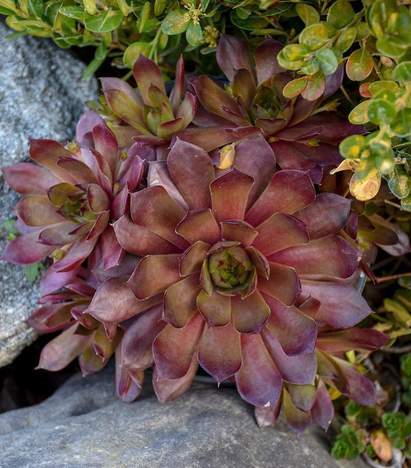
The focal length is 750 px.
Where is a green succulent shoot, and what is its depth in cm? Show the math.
Position in the image: (349, 443)
Edges: (337, 459), (358, 429)
Size in pixels = sqrt((358 - 337)**2 + (459 - 429)**2) = 37 px
Physical size ~ 2.2 cm
Distance = focal length * physical size / size in pixels = 750 * 2.2 / 37 = 44.6 cm
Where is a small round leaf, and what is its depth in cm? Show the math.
Position in the image: (359, 65)
Edges: (354, 81), (365, 47)
Size in pixels = sqrt((365 - 354)**2 + (81 - 47)**2) = 36 px
Physical size ~ 1.6 cm
Distance = focal length * physical size / size in pixels = 750 * 1.6 / 36 = 33.3 cm
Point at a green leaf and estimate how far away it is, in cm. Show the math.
Position in the image: (104, 21)
Edges: (85, 25), (123, 16)
Size in pixels = sqrt((123 - 85)**2 + (25 - 16)**2) = 39 px
Physical size ~ 2.0 cm
Distance = focal length * physical size / size in pixels = 750 * 2.0 / 39 = 38.5 cm
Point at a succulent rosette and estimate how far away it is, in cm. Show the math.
Position in the image: (239, 282)
Edges: (150, 166), (364, 403)
Size in pixels = sqrt((364 - 150)**2 + (403 - 166)**2) = 319 px
Physical size ~ 15.7 cm
Distance = focal length * physical size / size in pixels = 750 * 15.7 / 319 = 36.9 cm
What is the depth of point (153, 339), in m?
0.38
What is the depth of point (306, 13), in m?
0.37
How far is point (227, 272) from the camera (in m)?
0.38
